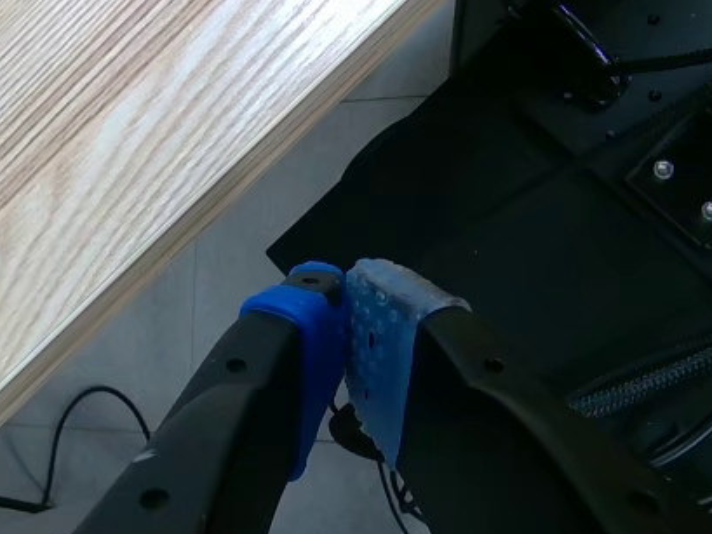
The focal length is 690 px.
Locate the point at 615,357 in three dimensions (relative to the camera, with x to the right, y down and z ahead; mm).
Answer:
(130, 46, 358)

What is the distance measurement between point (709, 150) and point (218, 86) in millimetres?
274

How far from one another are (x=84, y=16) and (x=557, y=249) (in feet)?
0.878

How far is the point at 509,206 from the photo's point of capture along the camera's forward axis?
37.7 cm

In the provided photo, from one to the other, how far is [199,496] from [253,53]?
131mm

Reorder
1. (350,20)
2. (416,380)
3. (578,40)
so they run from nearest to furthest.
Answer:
(416,380) → (350,20) → (578,40)

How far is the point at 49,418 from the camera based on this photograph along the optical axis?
41.15 inches

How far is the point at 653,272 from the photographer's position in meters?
0.360

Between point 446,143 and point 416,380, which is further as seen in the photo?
point 446,143

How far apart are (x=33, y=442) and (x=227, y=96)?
104.8 centimetres

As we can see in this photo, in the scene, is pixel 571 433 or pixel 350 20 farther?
pixel 350 20

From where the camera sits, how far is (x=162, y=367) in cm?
102.4

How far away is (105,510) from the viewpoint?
0.200ft

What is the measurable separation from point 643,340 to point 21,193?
0.300m

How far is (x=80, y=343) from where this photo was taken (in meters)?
0.180

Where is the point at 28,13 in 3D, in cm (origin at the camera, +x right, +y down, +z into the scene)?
(-9.2, -7.1, 18.3)

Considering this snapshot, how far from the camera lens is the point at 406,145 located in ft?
1.288

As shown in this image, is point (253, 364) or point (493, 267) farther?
point (493, 267)

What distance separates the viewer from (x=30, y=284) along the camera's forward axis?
0.173 metres

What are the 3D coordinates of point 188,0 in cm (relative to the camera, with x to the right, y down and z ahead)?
(-4.4, -7.0, 17.5)

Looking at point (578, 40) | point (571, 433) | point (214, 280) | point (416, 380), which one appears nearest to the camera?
point (571, 433)

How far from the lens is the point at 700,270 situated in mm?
356

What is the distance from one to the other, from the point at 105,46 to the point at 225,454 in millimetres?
144
